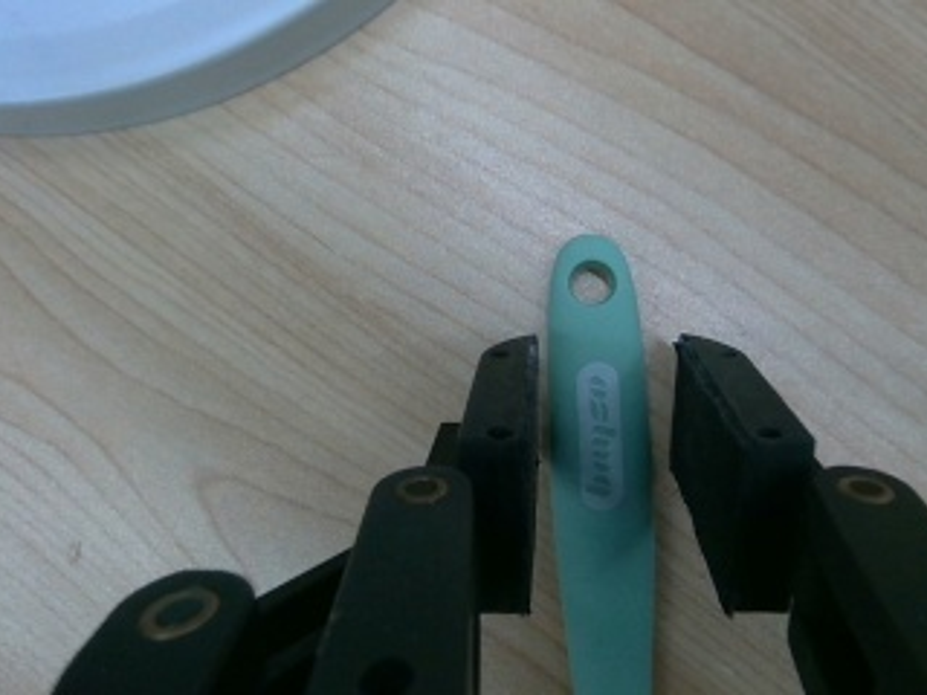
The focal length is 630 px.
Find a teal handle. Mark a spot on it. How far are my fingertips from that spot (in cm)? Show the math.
Where the fingertips would meet: pixel (604, 383), depth ≈ 11.2 cm
Teal handle: pixel (595, 357), depth ≈ 9.2 cm
Forward = object depth − fingertip depth = 9.2 − 11.2 = -2.0 cm
Right of the fingertips ≈ -0.3 cm
Down from the fingertips ≈ -0.5 cm
Total distance = √(forward² + right² + down²) = √((-2.0)² + (-0.3)² + (-0.5)²) = 2.1 cm
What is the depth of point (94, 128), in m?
0.117
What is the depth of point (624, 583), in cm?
8.9
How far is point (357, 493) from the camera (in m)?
0.116
